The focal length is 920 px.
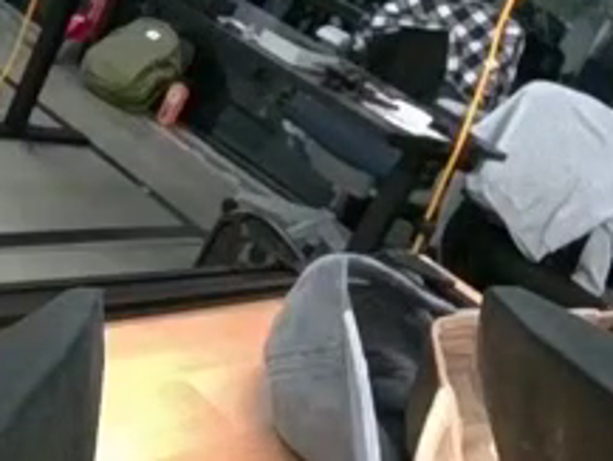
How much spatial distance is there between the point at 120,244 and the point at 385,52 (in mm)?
1230

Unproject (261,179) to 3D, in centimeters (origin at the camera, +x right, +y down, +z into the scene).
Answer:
(-20.8, -22.3, 397.2)

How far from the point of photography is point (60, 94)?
3754 mm

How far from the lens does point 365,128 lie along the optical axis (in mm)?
2076

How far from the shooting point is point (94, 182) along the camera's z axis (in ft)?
10.287

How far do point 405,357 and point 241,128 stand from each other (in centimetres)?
357.7

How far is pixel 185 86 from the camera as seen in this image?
4.038m

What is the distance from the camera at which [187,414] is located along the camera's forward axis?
1.595 ft

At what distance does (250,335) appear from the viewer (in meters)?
0.610

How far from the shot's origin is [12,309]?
452mm

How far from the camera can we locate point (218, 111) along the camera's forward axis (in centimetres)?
406.5

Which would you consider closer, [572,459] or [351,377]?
[572,459]

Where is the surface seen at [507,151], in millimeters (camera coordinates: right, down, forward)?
(620, -255, 2989)

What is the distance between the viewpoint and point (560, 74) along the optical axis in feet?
11.666

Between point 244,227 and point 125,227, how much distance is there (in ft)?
7.420

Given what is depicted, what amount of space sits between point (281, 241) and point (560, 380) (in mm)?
627

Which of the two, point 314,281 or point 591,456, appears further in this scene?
point 314,281

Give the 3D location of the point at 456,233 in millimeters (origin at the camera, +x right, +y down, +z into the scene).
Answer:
(485, 4, 3154)

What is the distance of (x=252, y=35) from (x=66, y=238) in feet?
2.750

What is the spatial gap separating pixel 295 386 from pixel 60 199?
248.2 centimetres
